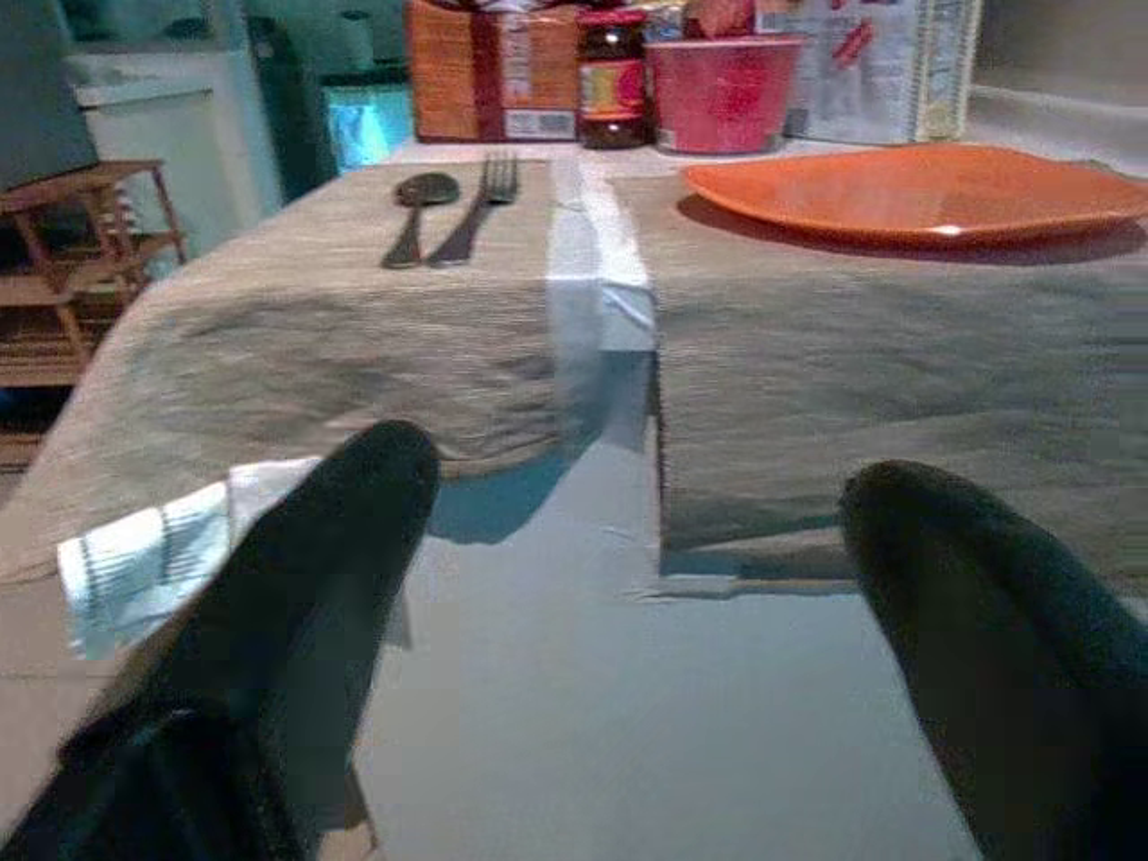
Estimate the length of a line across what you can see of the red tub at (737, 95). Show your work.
Physical size ~ 10.9 cm
Endpoints: (654, 100), (789, 92)
Size in the image = sqrt((789 - 654)**2 + (100 - 92)**2) = 135 px
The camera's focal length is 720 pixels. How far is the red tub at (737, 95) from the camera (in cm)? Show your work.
Distance from the camera = focal length * physical size / size in the image = 720 * 10.9 / 135 = 58.1 cm
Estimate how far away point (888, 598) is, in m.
0.09
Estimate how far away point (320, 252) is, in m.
0.37
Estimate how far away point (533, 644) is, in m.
0.44
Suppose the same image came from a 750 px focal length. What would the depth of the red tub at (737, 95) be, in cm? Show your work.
Distance from the camera = focal length * physical size / size in the image = 750 * 10.9 / 135 = 60.6 cm
